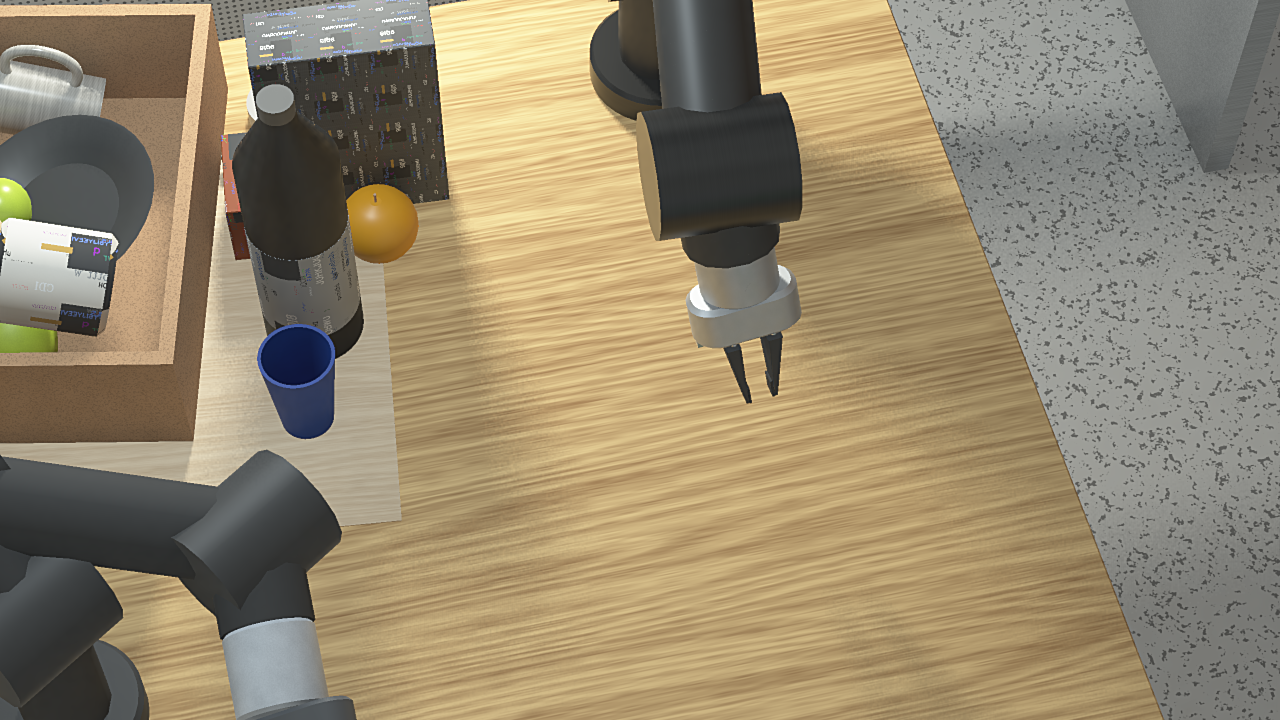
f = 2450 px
(1) camera to the mug at pixel (44, 89) distance pls
Give it in m. Leave out the unit.
Solution: 2.24
(2) Depth of the box at pixel (361, 86) from the viewer in m? Leave out the unit.
Solution: 2.13
(3) Guess how far the bottle at pixel (298, 222) is from the lens. Give it in m. Leave out the unit.
Solution: 2.00
(4) Compute the depth of the cup at pixel (300, 378) in camera coordinates. Give it in m. Leave out the unit.
Solution: 2.13
